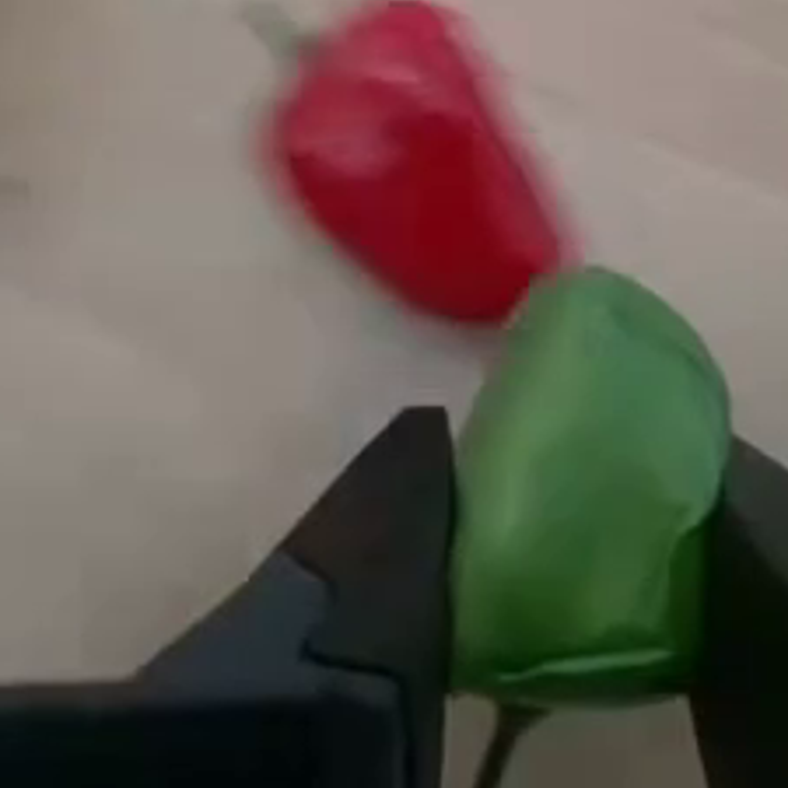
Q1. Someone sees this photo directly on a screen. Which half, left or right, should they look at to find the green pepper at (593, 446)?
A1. right

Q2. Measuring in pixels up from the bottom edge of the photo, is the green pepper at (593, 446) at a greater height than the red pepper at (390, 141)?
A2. no

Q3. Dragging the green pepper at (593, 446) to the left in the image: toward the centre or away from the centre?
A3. toward the centre

